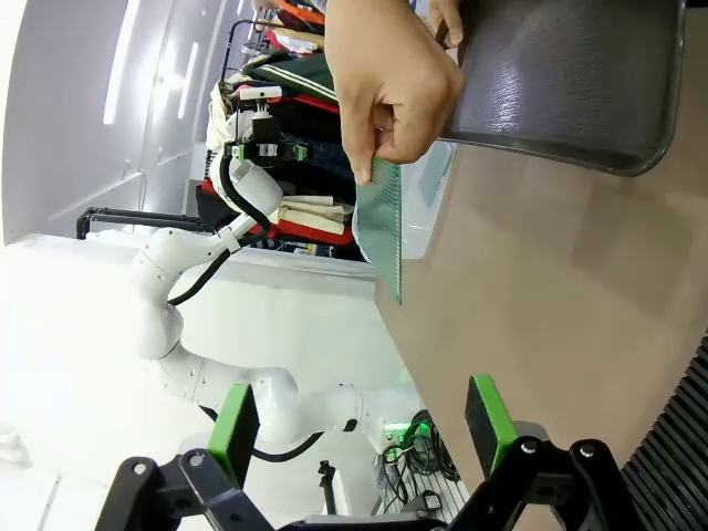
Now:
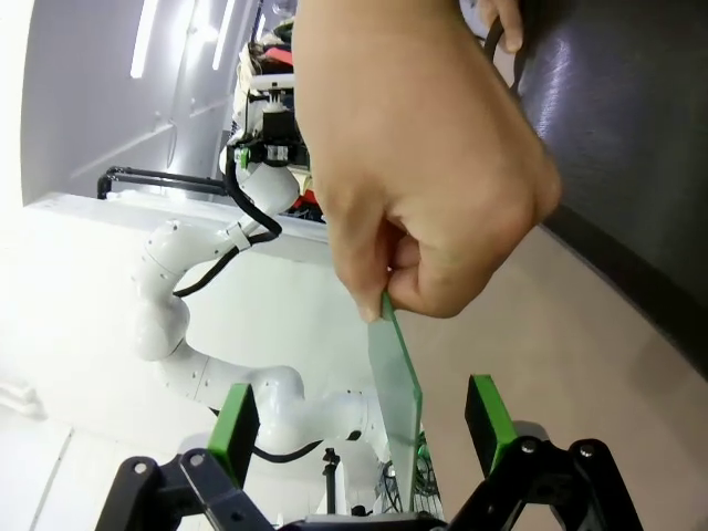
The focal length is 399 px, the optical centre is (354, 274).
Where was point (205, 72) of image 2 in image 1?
[171, 121]
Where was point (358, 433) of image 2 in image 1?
[354, 421]
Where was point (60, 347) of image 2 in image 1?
[44, 390]
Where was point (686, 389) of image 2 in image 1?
[632, 240]
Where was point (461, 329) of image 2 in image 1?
[441, 286]
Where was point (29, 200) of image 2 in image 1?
[10, 240]
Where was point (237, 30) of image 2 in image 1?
[200, 79]
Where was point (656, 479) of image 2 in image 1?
[631, 319]
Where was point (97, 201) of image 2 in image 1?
[77, 241]
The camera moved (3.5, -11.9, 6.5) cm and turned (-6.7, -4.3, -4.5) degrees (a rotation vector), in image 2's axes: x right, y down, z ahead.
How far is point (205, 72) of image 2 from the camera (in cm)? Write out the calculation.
Match in image 1: (171, 121)
Lens distortion: too large to triangulate
Depth by eye ~ 426.9 cm
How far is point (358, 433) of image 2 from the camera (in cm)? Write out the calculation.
Match in image 1: (354, 421)
Lens distortion: too large to triangulate
Depth by eye ~ 86.2 cm
